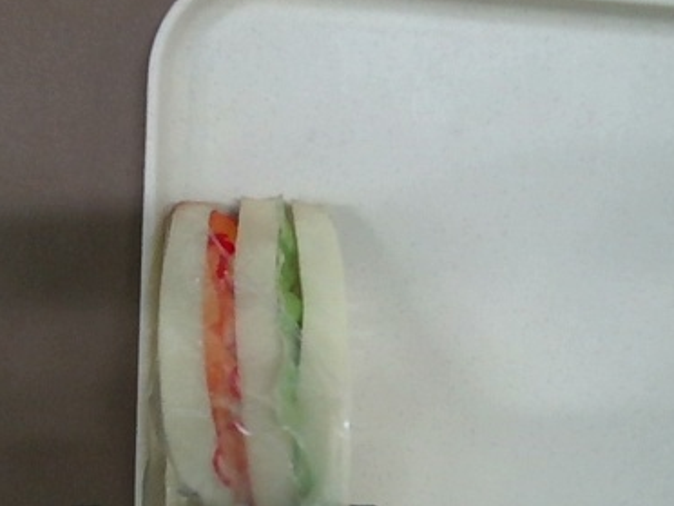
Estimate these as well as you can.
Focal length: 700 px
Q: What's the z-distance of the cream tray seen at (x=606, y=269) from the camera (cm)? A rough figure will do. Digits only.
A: 23
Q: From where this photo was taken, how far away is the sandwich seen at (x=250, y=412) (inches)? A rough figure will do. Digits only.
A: 6
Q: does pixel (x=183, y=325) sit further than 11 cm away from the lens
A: yes
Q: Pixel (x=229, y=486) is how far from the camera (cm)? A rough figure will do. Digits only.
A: 15
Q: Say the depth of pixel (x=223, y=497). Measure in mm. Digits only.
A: 145
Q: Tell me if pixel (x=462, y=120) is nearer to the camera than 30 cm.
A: yes
